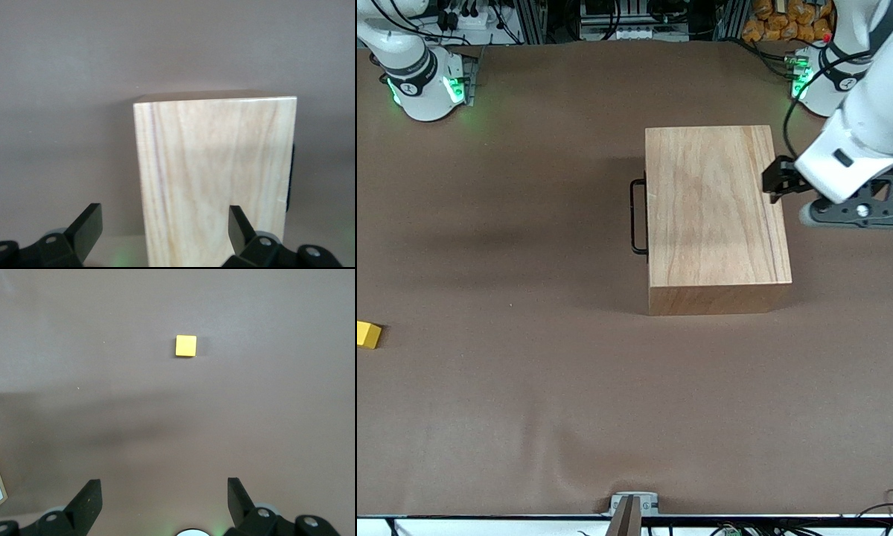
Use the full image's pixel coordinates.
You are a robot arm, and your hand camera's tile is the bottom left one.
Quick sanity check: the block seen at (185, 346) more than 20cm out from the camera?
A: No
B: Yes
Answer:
B
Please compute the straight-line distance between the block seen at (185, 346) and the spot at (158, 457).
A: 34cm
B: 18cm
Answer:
A
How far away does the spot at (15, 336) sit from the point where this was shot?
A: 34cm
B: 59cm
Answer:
B
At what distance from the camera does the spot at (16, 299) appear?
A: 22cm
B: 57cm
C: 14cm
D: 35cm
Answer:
B
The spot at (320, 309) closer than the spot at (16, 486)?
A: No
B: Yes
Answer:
B
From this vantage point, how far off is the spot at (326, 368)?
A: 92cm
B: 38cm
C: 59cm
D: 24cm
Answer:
C
